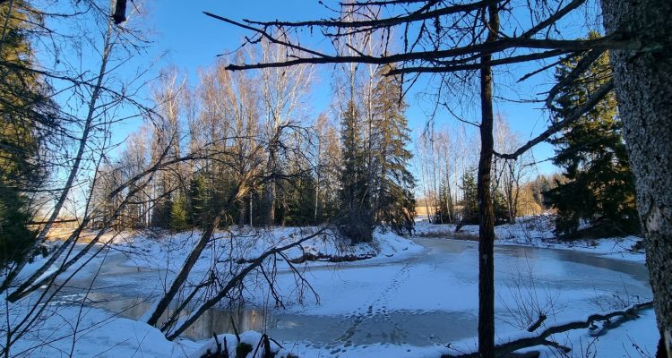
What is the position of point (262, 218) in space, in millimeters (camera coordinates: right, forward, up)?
(-1467, 7750, -801)

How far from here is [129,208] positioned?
5207mm

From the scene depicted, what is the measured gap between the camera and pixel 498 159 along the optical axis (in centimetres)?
354

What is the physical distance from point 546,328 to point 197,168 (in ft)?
18.8

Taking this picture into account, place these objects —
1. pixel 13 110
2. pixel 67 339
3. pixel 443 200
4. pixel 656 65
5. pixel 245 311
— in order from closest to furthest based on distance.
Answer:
pixel 656 65 → pixel 13 110 → pixel 67 339 → pixel 245 311 → pixel 443 200

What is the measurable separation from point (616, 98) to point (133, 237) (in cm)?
560

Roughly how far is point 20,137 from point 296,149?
15.2 feet

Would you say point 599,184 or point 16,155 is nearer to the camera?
point 16,155

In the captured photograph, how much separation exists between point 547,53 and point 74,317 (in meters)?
4.42

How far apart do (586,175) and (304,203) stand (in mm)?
16915

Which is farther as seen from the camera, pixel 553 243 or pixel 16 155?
pixel 553 243

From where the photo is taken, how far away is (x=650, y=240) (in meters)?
1.10

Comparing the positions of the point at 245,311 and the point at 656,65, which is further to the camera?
the point at 245,311

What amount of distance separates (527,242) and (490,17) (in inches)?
995

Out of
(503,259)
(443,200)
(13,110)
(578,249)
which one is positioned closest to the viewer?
(13,110)

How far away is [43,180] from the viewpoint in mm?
3064

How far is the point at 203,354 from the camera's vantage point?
9.62 feet

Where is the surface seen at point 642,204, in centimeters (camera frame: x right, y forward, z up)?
(88, 111, -7)

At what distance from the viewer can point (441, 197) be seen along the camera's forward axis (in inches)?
1849

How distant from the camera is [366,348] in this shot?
641 cm

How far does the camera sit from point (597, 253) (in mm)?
18281

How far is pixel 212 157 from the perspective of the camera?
664cm

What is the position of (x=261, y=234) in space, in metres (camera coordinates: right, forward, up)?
(-1.44, 7.40, -1.07)
